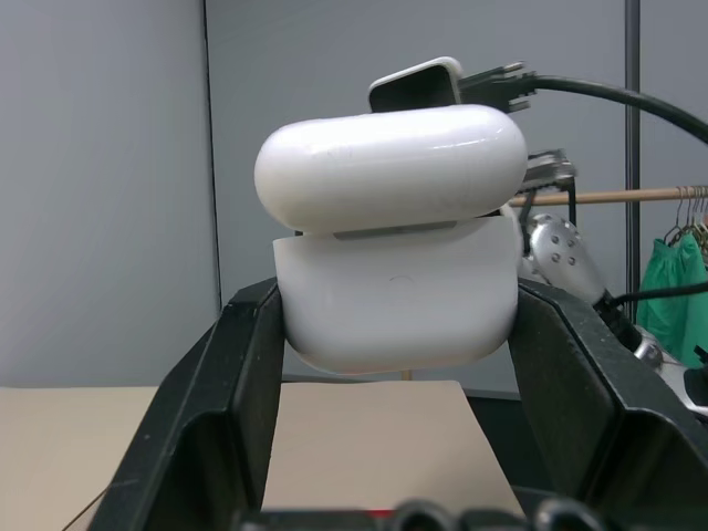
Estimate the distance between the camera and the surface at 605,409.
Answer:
About 0.061 m.
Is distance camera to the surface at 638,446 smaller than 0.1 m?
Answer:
yes
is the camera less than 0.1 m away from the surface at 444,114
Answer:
yes
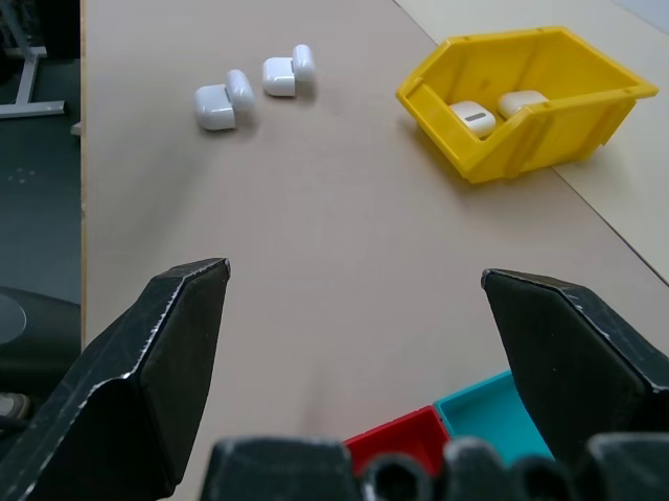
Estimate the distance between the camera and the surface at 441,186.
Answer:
About 0.328 m.
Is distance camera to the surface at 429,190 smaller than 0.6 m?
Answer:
yes
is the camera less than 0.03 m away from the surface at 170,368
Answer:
no
